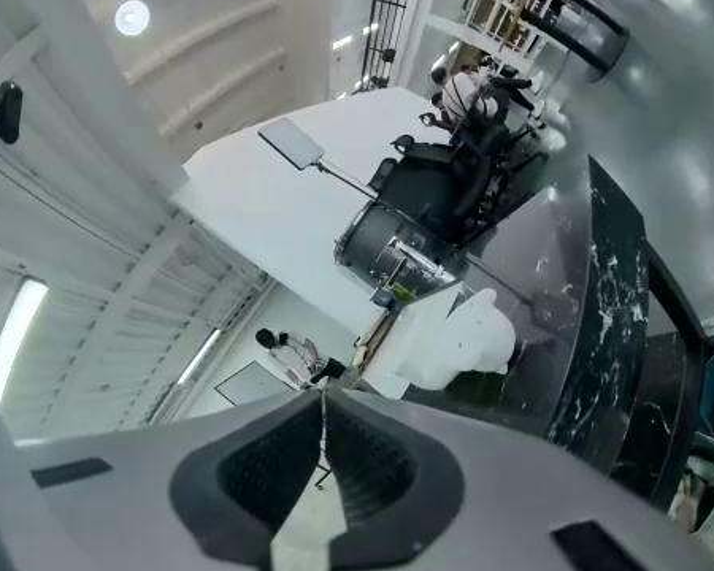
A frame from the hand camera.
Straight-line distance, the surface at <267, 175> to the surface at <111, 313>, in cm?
About 229.7 centimetres.
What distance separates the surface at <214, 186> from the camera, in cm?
About 242.9 centimetres.
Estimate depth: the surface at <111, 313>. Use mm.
About 1673 millimetres.
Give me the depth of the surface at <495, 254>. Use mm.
About 440 millimetres.
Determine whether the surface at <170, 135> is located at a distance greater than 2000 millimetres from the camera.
Yes.
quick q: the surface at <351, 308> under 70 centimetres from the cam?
No.
